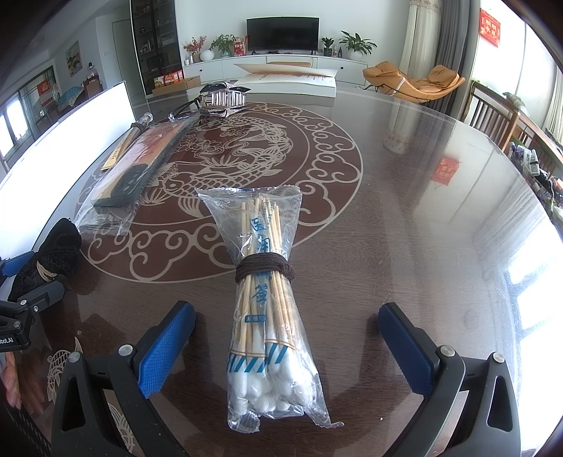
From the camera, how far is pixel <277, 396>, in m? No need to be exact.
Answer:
around 0.07 meters
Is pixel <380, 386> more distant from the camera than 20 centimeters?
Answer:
no
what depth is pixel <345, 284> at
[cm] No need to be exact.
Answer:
around 13 centimeters
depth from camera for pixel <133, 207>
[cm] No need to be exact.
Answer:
around 17 centimeters
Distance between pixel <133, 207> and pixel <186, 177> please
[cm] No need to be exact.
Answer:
around 6 centimeters
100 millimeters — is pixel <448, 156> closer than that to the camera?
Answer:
no
